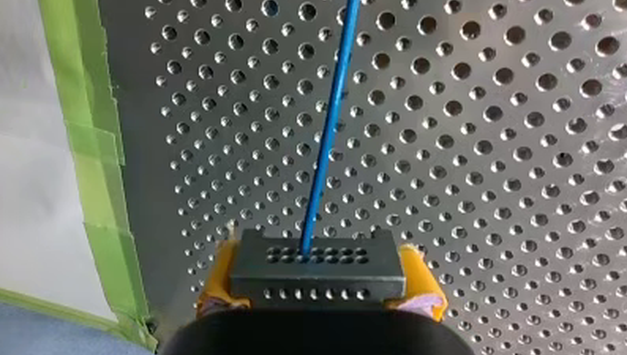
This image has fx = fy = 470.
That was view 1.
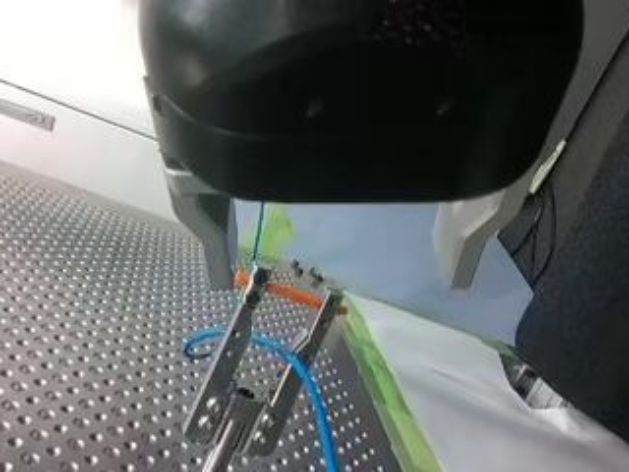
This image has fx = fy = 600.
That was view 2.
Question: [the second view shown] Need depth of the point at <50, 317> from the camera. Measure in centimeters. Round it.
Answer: 44 centimeters

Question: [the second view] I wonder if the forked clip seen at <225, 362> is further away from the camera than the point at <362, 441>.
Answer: no

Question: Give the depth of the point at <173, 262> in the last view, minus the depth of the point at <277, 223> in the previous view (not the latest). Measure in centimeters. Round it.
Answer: 33 centimeters

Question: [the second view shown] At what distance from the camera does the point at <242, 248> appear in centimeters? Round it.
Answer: 83 centimeters

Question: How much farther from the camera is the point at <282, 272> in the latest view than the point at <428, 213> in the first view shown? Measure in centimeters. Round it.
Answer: 51 centimeters

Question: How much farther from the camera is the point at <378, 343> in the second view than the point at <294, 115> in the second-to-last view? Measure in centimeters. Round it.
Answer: 42 centimeters

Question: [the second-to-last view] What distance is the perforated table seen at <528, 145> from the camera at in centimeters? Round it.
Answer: 25 centimeters

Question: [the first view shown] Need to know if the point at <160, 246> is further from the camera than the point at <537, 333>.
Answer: yes

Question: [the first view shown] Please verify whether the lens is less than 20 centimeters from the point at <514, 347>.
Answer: no

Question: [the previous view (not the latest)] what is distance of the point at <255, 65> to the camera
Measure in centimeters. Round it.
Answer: 27 centimeters

